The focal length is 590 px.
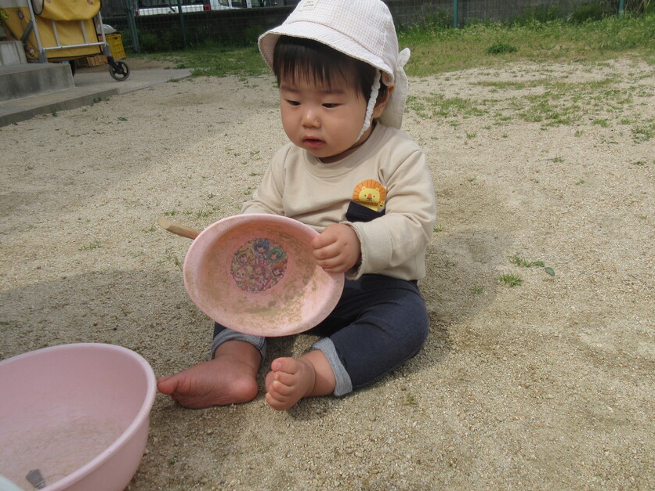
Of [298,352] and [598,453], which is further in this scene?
[298,352]

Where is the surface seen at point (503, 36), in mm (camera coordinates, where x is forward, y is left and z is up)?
(8500, -2565, 3048)

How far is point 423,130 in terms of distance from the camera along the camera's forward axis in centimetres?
396

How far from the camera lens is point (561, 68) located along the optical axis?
5929 mm

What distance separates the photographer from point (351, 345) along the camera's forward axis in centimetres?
147

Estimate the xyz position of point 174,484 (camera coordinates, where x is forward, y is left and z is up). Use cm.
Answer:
(123, 32, -50)

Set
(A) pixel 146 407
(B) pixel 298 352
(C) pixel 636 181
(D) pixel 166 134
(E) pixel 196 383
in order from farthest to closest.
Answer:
(D) pixel 166 134, (C) pixel 636 181, (B) pixel 298 352, (E) pixel 196 383, (A) pixel 146 407

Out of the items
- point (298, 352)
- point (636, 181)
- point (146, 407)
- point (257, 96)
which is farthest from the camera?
point (257, 96)

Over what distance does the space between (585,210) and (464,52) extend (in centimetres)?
561

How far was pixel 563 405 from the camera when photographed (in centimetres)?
138

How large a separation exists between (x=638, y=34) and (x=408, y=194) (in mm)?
7040

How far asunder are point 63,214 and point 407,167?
1.92 metres

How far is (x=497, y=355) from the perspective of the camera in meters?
1.60

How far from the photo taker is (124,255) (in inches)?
92.3

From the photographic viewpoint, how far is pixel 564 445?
4.12 ft

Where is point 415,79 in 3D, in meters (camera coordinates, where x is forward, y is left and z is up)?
(6.11, -0.92, 1.73)

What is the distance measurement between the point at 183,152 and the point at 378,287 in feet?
8.28

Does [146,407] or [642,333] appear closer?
[146,407]

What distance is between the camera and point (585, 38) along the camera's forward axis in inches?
295

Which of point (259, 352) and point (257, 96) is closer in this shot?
point (259, 352)

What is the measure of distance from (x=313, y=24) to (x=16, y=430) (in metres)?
1.22

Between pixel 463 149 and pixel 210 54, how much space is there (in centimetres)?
769

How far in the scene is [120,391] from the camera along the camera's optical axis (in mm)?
1410
